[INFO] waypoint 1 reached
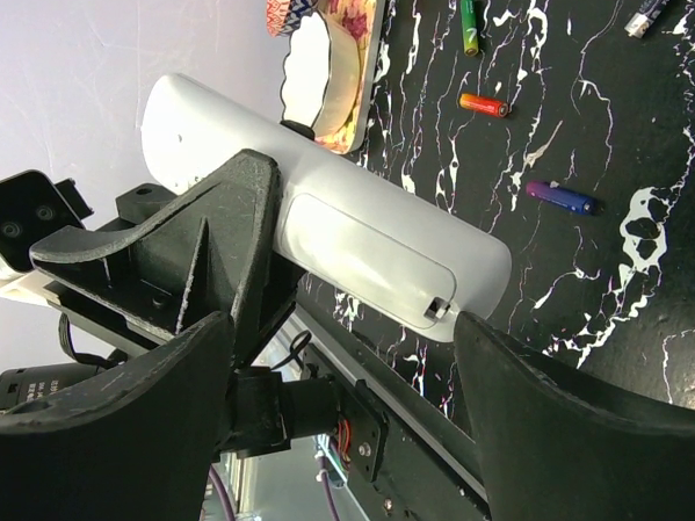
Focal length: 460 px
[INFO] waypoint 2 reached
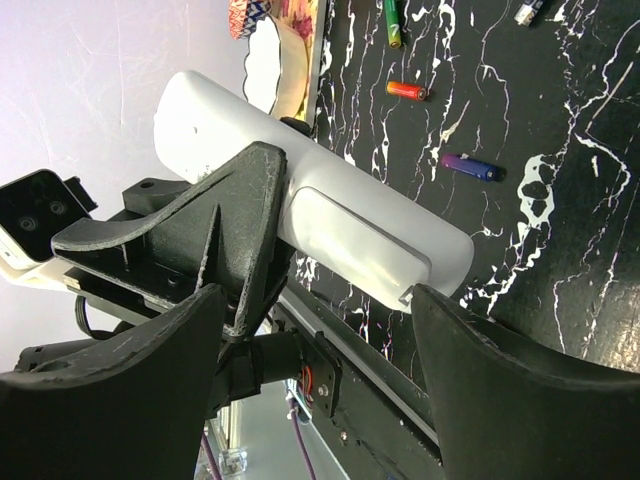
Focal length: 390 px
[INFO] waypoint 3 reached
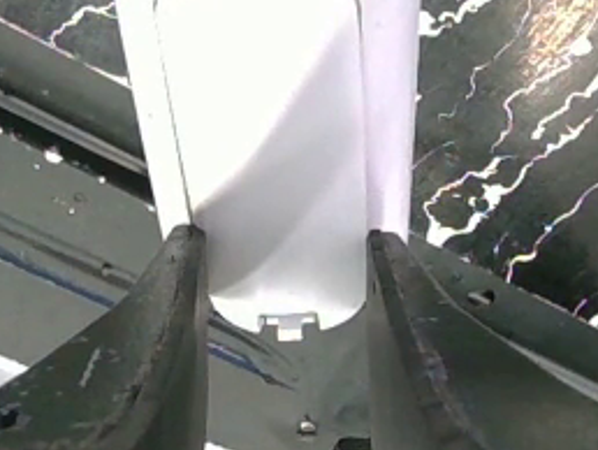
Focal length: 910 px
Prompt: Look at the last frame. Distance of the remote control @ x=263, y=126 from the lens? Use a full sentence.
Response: Relative to the camera, the remote control @ x=263, y=126 sits at a depth of 13.3cm.

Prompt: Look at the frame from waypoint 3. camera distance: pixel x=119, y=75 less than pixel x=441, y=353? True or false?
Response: false

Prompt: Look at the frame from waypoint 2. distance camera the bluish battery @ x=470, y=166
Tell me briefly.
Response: The camera depth at the bluish battery @ x=470, y=166 is 26.9cm.

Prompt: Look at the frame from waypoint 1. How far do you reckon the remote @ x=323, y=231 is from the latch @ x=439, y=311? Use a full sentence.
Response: The distance separating the remote @ x=323, y=231 and the latch @ x=439, y=311 is roughly 4.6cm.

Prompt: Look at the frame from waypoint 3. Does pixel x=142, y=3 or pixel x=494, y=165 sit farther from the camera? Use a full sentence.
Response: Of pixel x=142, y=3 and pixel x=494, y=165, the one farther from the camera is pixel x=494, y=165.

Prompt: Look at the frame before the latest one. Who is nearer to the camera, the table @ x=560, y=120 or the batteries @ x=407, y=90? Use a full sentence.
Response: Checking the table @ x=560, y=120 against the batteries @ x=407, y=90, the one with less depth is the table.

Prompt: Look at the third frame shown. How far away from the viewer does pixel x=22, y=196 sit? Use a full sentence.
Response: Seen from the camera, pixel x=22, y=196 lies at a depth of 36.6cm.

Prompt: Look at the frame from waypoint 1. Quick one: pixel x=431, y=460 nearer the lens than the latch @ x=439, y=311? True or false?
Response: false

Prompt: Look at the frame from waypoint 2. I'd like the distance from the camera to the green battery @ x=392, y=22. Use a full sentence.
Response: From where the picture was taken, the green battery @ x=392, y=22 is about 33.7cm away.

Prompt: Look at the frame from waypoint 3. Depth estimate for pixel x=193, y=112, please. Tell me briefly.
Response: Pixel x=193, y=112 lies at roughly 13.2cm from the camera.

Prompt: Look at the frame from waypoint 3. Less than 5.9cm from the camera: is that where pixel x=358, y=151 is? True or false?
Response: false

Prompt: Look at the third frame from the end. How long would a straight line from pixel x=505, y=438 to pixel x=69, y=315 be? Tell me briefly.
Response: distance from pixel x=505, y=438 to pixel x=69, y=315 is roughly 18.4cm

